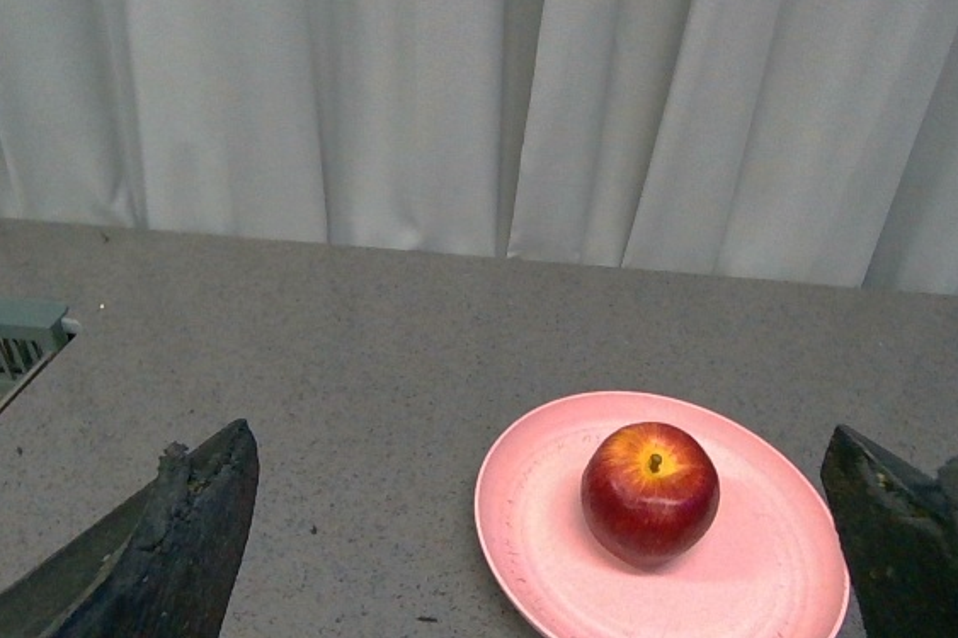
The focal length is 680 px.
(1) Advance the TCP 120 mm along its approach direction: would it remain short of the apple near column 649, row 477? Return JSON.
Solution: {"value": true}
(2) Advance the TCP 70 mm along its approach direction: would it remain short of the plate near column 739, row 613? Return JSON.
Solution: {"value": true}
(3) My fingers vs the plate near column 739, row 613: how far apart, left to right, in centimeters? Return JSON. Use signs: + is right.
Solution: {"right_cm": 14.3}
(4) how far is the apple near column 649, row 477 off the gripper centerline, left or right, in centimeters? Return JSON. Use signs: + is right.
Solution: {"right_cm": 9.1}
